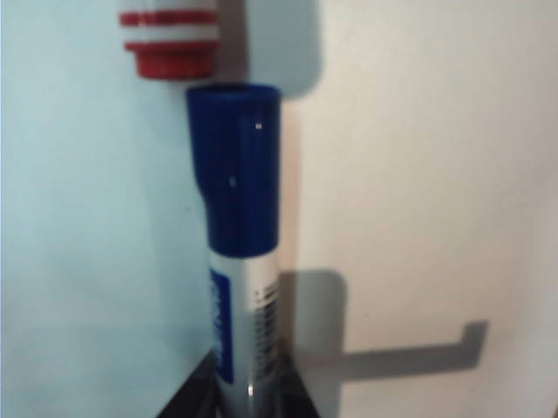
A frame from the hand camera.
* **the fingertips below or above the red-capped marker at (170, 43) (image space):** below
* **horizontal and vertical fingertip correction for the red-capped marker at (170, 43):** 0.01 metres to the left / 0.07 metres up
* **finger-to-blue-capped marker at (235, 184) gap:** 0.05 metres
